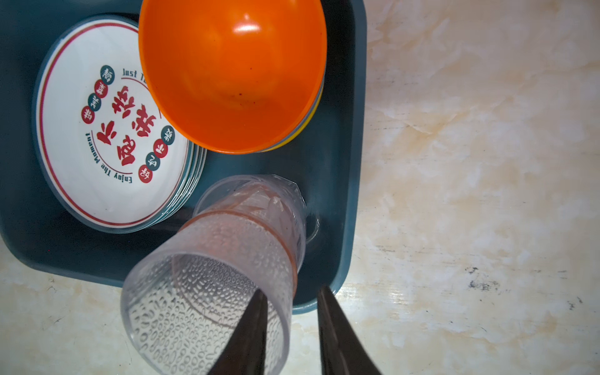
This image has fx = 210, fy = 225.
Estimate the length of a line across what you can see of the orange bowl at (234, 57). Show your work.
True size ≈ 10.8 cm
Edge pixels: (145, 76), (323, 76)
Size in pixels = 323 - 145 = 178 px
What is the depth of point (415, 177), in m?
0.208
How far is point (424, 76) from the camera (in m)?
0.198
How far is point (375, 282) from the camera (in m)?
0.225
